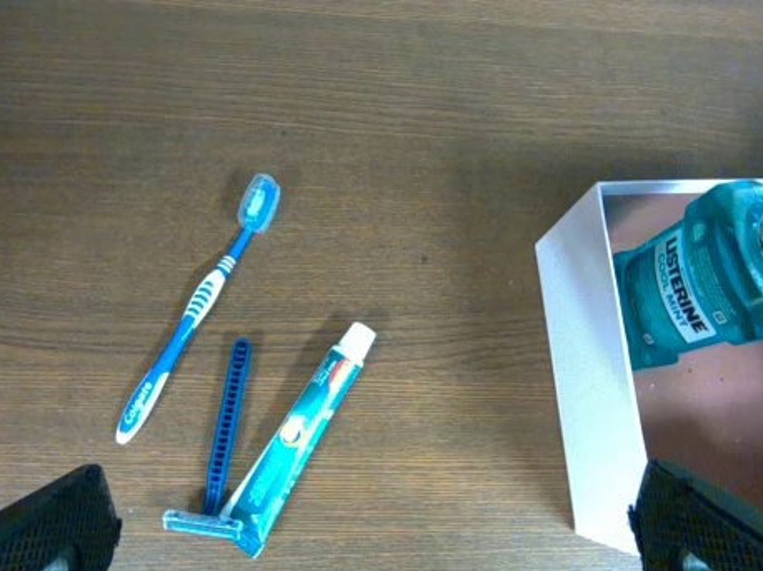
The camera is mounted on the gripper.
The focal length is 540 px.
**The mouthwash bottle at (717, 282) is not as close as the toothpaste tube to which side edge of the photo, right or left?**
left

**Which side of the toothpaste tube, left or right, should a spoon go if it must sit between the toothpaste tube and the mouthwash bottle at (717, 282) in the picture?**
right

